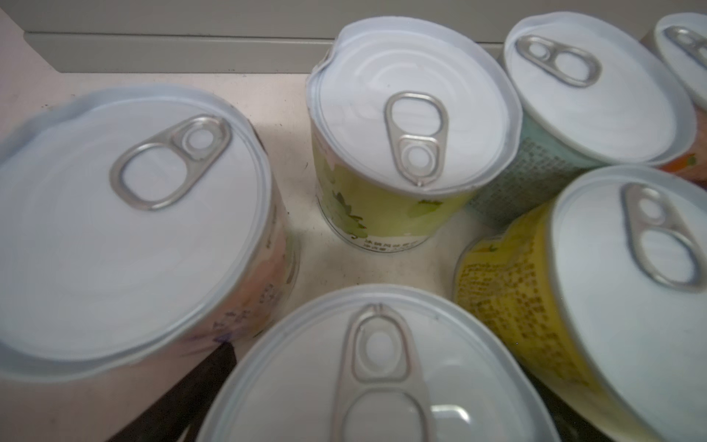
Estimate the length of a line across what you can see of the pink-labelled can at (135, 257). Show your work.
Real size: about 7.5 cm
Endpoints: (99, 90), (158, 357)
Apparent size = sqrt((158 - 99)^2 + (357 - 90)^2) = 273 px
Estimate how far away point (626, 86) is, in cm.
9.9
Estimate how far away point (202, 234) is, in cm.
6.3
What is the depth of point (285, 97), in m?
0.16
